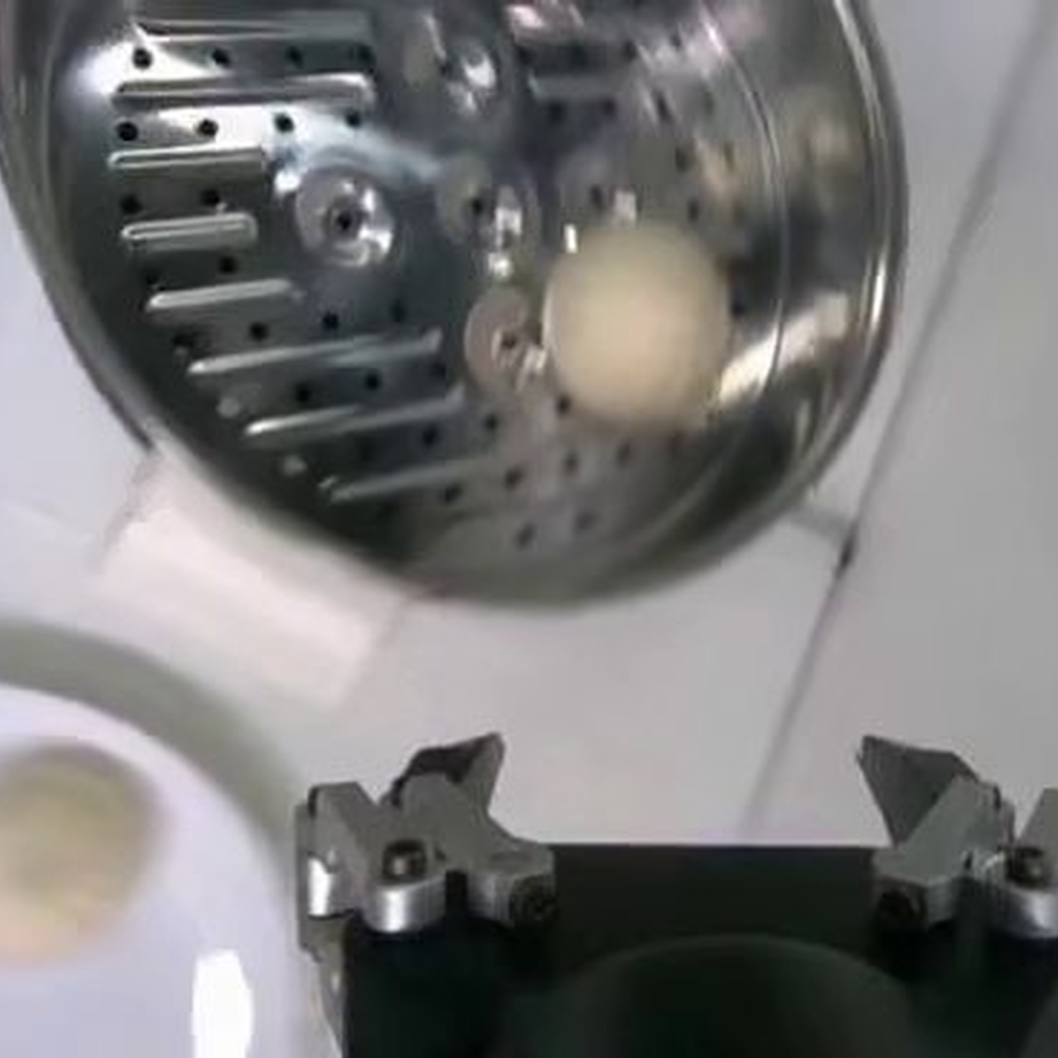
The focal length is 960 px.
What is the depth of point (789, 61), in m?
0.382
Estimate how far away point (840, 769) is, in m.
0.607
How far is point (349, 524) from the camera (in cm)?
33.9
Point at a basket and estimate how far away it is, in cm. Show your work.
Position in the image: (288, 263)
Edges: (53, 303), (895, 303)
Apparent span = 895 - 53 = 842 px
True span: about 27.4 cm
Depth = focal length * true span / apparent span = 960 * 27.4 / 842 = 31.2 cm
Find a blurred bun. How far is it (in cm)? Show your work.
Position in the image: (41, 843)
Edges: (41, 748), (41, 961)
Apparent span = 961 - 748 = 213 px
True span: about 9.3 cm
Depth = focal length * true span / apparent span = 960 * 9.3 / 213 = 41.9 cm
